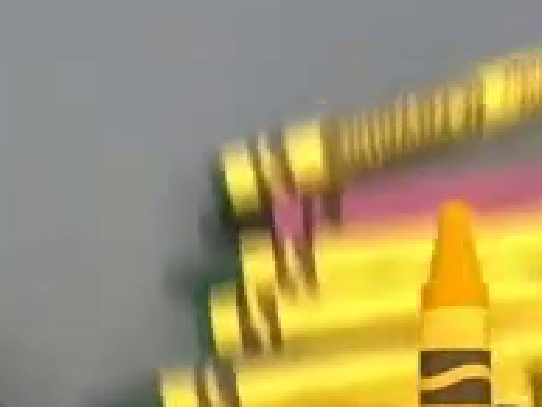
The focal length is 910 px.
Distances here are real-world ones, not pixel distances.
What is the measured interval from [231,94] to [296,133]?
1.4 cm

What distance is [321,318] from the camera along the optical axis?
0.473 feet

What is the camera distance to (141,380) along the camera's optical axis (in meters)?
0.15

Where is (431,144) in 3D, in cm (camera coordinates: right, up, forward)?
(2.8, 1.0, 15.7)

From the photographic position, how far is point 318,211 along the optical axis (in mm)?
152

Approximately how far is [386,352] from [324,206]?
0.087ft

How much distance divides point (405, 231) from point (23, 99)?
0.239ft

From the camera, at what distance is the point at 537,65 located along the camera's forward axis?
6.19 inches

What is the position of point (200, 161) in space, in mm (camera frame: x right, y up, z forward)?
(-12, 7, 162)

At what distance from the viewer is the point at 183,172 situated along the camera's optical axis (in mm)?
162

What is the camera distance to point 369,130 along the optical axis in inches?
6.12

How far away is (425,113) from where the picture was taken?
0.16m

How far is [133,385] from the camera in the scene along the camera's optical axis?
0.15 m

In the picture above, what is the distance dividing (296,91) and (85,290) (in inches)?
2.00

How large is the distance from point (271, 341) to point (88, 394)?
0.03 metres

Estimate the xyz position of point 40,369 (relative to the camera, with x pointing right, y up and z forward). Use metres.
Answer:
(-0.038, -0.028, 0.151)

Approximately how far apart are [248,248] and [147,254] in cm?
1.8

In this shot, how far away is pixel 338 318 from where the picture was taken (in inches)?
5.67
